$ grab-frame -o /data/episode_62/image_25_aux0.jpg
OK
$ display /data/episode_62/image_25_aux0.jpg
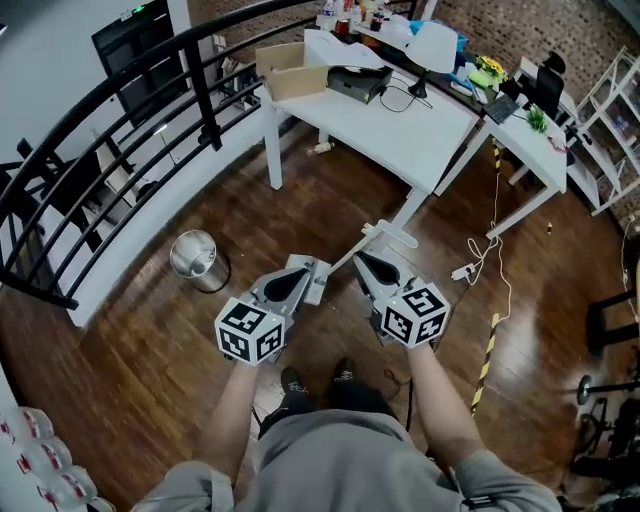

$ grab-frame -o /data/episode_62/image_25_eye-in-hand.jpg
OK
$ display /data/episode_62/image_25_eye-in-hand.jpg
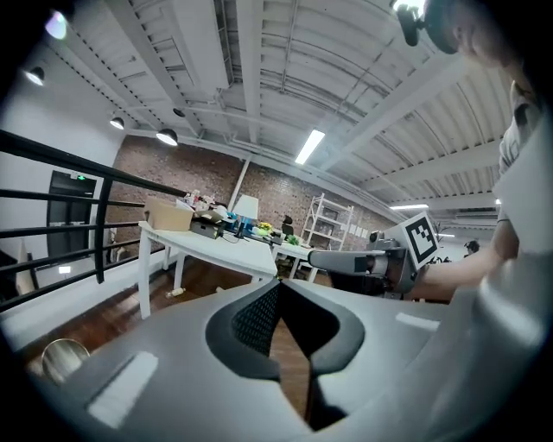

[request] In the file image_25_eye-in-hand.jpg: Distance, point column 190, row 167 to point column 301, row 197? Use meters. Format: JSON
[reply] {"answer_m": 3.42}
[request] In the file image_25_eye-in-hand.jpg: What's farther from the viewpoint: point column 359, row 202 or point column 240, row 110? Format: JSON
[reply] {"answer": "point column 359, row 202"}
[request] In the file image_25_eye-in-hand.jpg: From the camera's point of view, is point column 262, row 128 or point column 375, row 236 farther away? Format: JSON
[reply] {"answer": "point column 262, row 128"}
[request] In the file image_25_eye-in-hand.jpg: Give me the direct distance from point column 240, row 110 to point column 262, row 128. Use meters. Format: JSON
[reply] {"answer_m": 0.67}
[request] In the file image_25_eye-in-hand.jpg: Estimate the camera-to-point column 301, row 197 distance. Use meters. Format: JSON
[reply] {"answer_m": 3.74}
